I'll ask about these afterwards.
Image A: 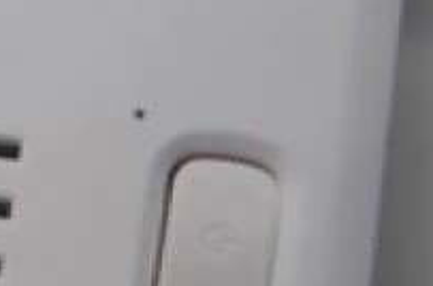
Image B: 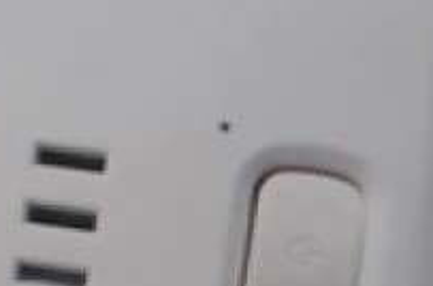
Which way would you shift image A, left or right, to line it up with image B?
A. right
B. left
A
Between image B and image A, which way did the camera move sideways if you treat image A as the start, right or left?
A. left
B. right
A
